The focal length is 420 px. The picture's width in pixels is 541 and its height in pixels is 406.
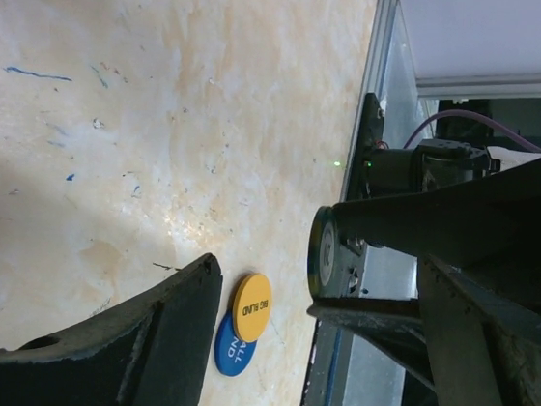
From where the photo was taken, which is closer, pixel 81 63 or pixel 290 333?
pixel 81 63

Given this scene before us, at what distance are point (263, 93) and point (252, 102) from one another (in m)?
0.017

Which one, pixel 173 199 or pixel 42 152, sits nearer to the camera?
pixel 42 152

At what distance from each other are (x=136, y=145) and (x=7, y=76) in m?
0.060

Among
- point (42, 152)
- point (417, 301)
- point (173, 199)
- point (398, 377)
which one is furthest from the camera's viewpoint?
point (398, 377)

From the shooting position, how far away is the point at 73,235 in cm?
17.9

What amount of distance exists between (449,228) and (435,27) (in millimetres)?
622

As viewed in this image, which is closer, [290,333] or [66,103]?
[66,103]

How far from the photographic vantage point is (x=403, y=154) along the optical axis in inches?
18.62

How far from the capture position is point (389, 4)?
23.20 inches

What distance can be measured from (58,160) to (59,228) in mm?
26

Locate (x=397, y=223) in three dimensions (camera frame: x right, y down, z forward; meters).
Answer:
(0.054, 0.009, 0.173)

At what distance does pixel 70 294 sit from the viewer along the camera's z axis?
17.8 cm

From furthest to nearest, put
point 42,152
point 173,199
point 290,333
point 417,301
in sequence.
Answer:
point 290,333, point 173,199, point 42,152, point 417,301

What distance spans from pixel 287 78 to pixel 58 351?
294 mm

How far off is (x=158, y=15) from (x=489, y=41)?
0.649 metres

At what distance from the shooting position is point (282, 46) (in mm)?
323

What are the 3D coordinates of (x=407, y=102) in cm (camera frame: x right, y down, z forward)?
(24.4, -17.8, 72.1)

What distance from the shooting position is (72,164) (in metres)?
0.176

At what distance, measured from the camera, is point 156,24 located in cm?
21.0

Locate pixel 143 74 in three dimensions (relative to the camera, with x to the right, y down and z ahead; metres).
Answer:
(-0.059, -0.060, 0.206)

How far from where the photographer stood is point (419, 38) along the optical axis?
2.300ft

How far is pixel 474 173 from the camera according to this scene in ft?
1.371
